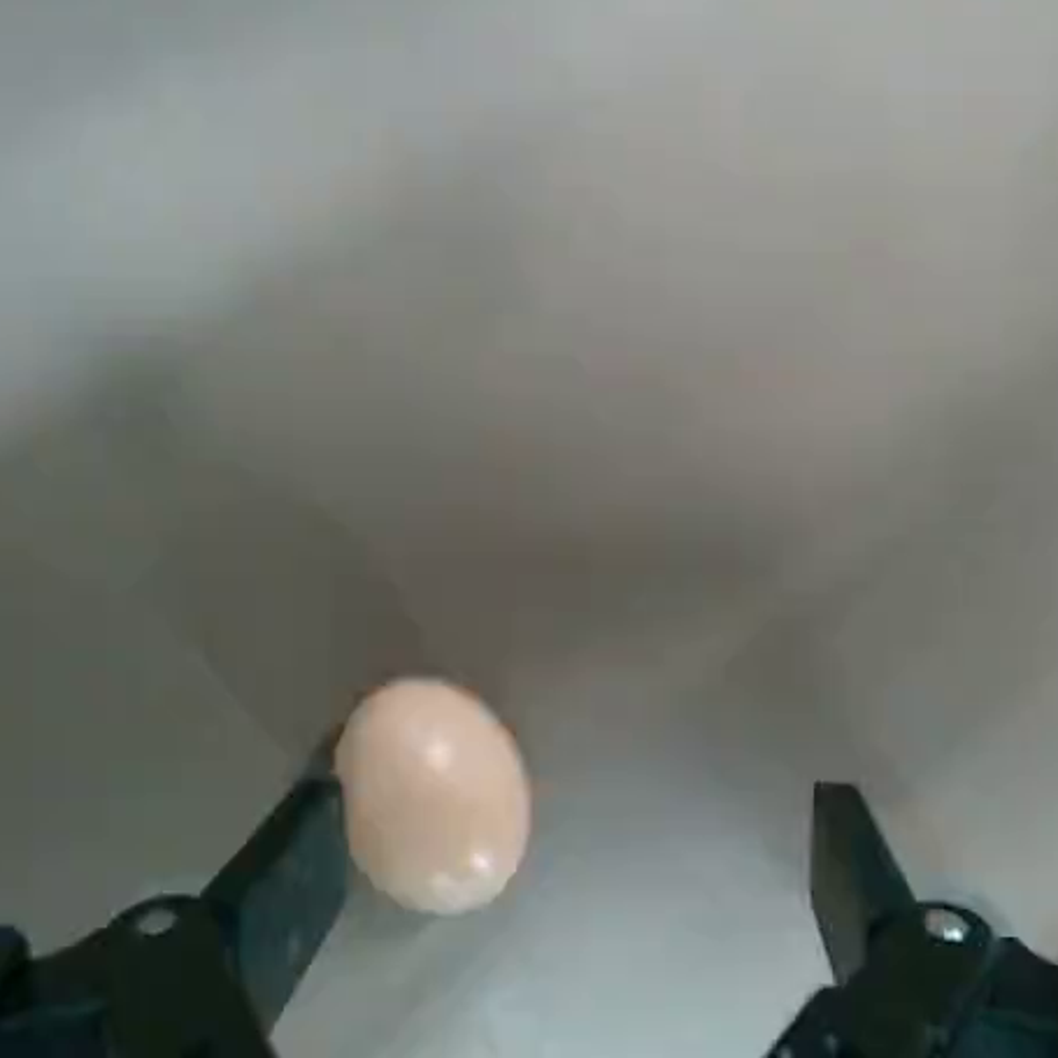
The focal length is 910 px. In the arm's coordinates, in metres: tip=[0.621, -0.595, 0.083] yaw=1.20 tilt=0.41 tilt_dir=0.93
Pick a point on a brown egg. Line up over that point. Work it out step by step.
Brown egg: pixel (433, 780)
Spot straight below the gripper: (484, 650)
Error right in the picture ≈ -0.021 m
Error up in the picture ≈ -0.005 m
Picture right, in the arm's axes = (cos(yaw), sin(yaw)) = (cos(1.20), sin(1.20)) = (0.362, 0.932)
Picture up, in the arm's axes = (-sin(yaw), cos(yaw)) = (-0.932, 0.362)
Move = error right · picture right + error up · picture up = -0.021 · (0.362, 0.932) + (-0.005) · (-0.932, 0.362) = (-0.003, -0.021) m
New position = tip + move = (0.621, -0.595) + (-0.003, -0.021) = (0.618, -0.616) m
Length of the move = √((-0.003)² + (-0.021)²) = 0.021 m
Lined up before the move (within 0.02 m)? 0.021 ≥ 0.02, so no
